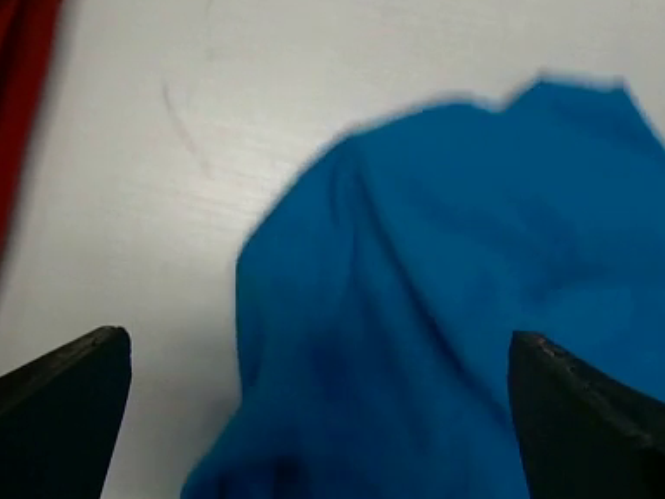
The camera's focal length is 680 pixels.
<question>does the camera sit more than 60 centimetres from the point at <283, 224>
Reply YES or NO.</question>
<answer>NO</answer>
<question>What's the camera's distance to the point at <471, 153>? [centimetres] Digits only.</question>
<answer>24.6</answer>
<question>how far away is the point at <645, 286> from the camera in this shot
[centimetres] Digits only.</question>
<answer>25.0</answer>
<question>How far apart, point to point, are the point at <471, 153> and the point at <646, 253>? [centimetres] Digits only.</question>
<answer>7.6</answer>
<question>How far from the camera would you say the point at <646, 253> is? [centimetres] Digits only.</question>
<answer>25.0</answer>
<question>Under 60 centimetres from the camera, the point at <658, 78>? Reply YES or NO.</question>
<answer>YES</answer>
